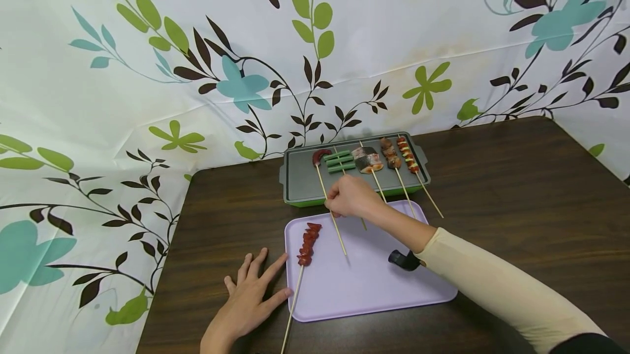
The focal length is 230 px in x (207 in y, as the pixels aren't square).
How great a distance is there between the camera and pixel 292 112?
0.493 metres

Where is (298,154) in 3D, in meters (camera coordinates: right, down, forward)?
(-0.049, -0.061, 0.557)

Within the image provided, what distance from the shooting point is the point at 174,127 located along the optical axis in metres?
0.499

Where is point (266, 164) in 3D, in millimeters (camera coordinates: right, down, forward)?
(-155, -42, 674)

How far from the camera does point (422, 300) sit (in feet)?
1.263

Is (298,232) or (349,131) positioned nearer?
(298,232)

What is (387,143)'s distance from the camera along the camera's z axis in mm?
523

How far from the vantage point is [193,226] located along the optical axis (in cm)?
56.7

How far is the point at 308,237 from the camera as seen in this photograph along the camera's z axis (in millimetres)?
475

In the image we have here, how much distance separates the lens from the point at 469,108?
55.6 centimetres

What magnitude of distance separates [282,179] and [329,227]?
0.161m

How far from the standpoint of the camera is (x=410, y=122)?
0.578m

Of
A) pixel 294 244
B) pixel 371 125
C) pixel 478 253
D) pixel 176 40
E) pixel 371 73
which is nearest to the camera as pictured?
pixel 478 253

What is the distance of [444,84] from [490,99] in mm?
147

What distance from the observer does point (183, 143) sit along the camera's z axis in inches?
21.08

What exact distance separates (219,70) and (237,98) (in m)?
0.066

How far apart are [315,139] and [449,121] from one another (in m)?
0.359

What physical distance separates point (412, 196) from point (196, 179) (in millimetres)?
608

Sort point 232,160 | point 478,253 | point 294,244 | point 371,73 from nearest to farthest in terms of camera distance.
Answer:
1. point 478,253
2. point 371,73
3. point 294,244
4. point 232,160

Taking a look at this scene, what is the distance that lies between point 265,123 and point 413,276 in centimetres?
46.2

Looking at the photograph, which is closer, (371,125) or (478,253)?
(478,253)

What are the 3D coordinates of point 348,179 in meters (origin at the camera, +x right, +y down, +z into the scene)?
(0.054, 0.005, 0.396)

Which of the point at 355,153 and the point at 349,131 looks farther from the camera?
the point at 349,131
